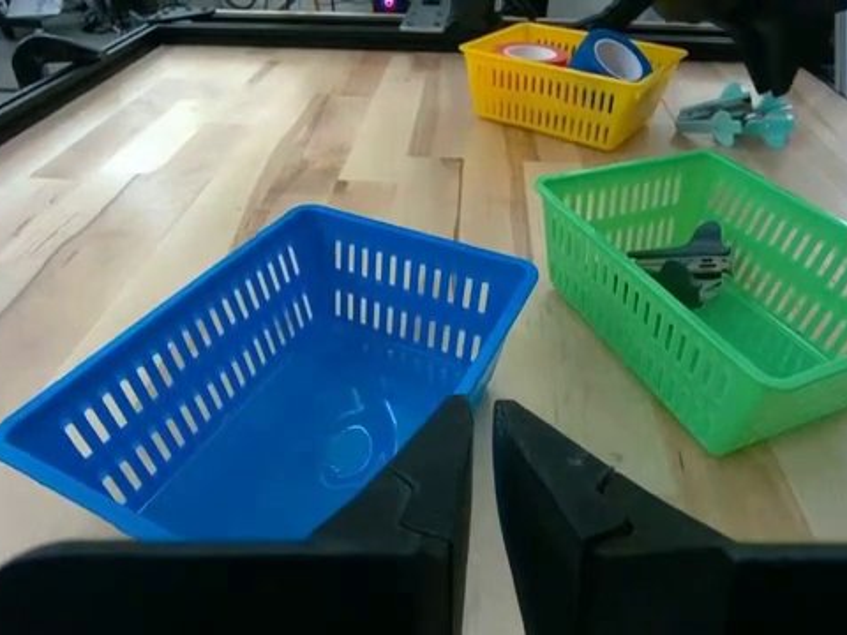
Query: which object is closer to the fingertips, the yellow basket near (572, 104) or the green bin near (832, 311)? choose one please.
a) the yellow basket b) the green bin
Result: b
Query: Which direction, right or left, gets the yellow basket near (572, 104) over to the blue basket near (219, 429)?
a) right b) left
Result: b
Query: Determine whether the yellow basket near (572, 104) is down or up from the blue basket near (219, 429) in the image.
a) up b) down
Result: a
